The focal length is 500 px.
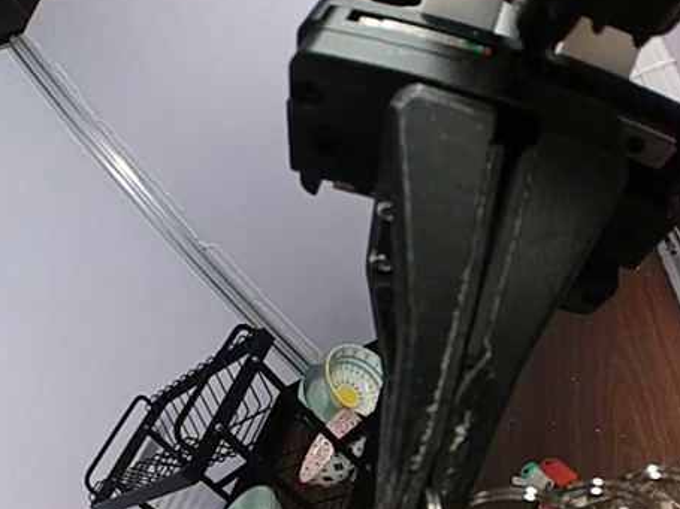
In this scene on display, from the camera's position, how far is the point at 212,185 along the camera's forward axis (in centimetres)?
86.9

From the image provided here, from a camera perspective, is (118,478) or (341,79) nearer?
(341,79)

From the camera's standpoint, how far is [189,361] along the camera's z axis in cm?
83.0

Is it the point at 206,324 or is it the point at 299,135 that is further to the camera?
the point at 206,324

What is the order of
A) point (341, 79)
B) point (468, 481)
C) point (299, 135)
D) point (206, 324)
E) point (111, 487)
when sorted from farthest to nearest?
point (206, 324) → point (111, 487) → point (299, 135) → point (341, 79) → point (468, 481)

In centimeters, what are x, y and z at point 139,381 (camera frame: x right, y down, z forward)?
(-32.3, 19.5, 74.3)

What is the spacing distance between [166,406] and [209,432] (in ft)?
0.949

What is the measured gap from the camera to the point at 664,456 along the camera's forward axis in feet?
1.129

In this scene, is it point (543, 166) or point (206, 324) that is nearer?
point (543, 166)

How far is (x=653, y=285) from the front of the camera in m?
0.524

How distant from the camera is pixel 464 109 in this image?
8.9 cm

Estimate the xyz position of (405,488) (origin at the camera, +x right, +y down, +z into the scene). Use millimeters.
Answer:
(10, 39, 77)

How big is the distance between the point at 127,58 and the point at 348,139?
823mm

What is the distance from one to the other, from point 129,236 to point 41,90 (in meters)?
0.354

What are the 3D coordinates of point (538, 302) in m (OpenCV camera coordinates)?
(0.034, 0.008, 0.081)

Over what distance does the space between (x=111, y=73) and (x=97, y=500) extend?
0.689m

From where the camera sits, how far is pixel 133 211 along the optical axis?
2.938ft

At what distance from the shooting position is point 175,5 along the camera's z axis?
2.316 ft

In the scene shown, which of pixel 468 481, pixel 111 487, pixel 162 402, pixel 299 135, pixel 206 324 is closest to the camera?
pixel 468 481

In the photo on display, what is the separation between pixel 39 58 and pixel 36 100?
88mm

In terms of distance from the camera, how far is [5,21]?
2341mm

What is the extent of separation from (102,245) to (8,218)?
17.6 cm

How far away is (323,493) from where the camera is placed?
2.062 feet
